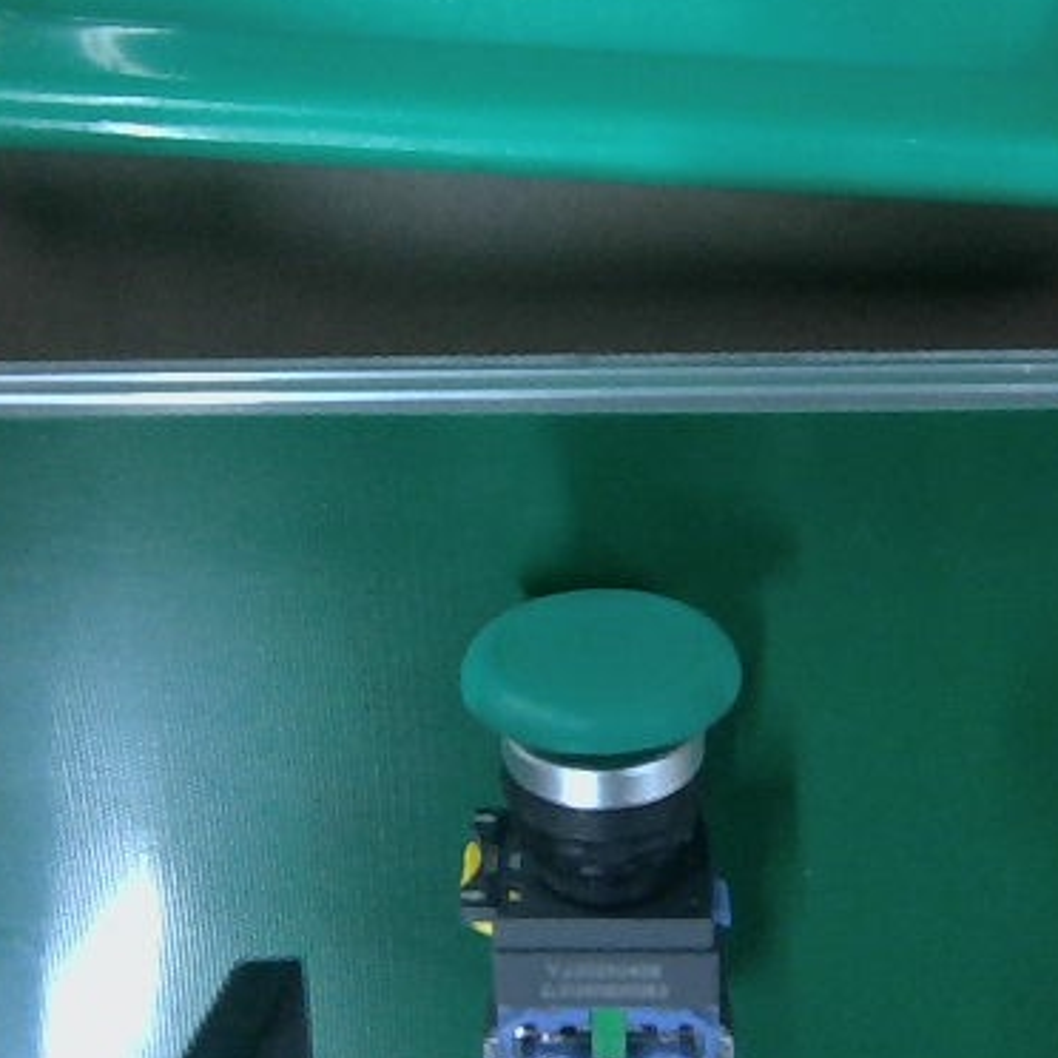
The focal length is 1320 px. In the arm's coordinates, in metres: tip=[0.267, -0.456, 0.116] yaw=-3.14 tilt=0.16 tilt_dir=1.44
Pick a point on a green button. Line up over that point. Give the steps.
Green button: pixel (592, 672)
Where the gripper would land: (689, 842)
Gap right in the picture ≈ -0.013 m
Gap up in the picture ≈ 0.026 m
Picture right, in the arm's axes = (cos(yaw), sin(yaw)) = (cos(-3.14), sin(-3.14)) = (-1.000, -0.002)
Picture up, in the arm's axes = (-sin(yaw), cos(yaw)) = (0.002, -1.000)
Move = gap right × picture right + gap up × picture up = -0.013 × (-1.000, -0.002) + 0.026 × (0.002, -1.000) = (0.013, -0.026) m
Goal = tip + move = (0.267, -0.456) + (0.013, -0.026) = (0.280, -0.482) m
Length of the move = √(0.013² + (-0.026)²) = 0.029 m
Lined up before the move (within 0.02 m)? 0.029 ≥ 0.02, so no
